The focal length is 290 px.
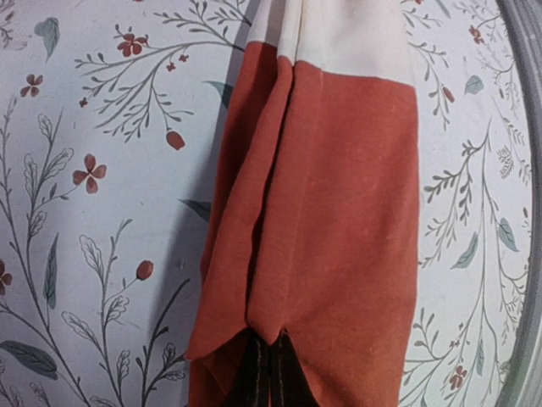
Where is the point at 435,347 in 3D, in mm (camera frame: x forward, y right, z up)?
(121, 88, -78)

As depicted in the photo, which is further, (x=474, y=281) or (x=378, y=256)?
(x=474, y=281)

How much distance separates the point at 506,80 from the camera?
0.159m

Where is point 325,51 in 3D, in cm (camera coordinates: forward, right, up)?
(11.0, 2.4, 6.3)

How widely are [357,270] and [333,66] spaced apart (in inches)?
3.21

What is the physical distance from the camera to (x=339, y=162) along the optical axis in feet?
0.328

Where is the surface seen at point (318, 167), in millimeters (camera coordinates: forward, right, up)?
(98, 17, 11)

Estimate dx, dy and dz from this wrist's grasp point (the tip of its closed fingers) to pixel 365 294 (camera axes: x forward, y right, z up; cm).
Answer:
(0.2, 3.4, 1.8)

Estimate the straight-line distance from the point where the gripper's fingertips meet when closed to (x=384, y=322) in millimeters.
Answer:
44

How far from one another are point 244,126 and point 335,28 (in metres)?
0.067

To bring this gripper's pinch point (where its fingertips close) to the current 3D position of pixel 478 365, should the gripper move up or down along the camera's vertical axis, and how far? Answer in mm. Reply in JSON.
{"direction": "down", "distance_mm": 53}

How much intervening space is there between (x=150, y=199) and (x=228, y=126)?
0.039m

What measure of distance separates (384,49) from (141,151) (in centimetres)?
11.2

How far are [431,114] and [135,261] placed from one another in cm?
15.6

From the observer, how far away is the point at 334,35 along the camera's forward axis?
113 mm

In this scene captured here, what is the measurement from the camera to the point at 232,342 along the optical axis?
0.086 metres

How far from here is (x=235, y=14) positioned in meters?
0.114

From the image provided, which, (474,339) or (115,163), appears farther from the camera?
(474,339)

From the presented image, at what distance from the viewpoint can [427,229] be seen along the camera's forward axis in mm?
124

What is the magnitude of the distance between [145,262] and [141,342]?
32mm

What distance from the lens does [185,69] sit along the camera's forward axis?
0.107 metres

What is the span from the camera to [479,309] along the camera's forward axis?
0.426 ft

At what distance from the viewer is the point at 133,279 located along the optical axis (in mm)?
95

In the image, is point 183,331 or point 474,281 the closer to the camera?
point 183,331

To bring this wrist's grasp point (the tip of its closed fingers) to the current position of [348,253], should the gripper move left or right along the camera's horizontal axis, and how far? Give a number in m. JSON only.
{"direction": "right", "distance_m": 0.027}
